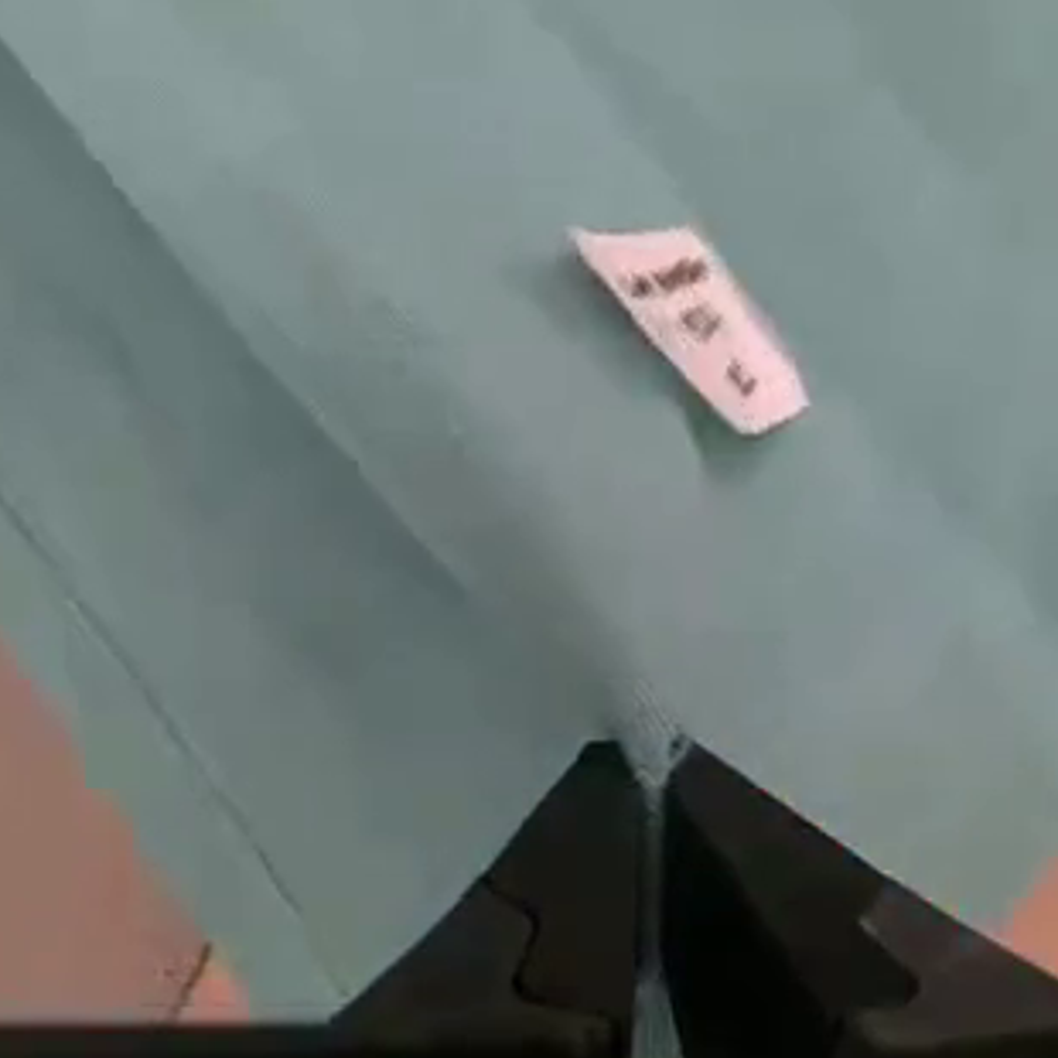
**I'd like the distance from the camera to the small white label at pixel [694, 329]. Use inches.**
7.0 in or so.

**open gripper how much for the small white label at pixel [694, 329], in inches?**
0.7 in or so.

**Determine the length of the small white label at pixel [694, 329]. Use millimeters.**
Somewhere around 40 mm.

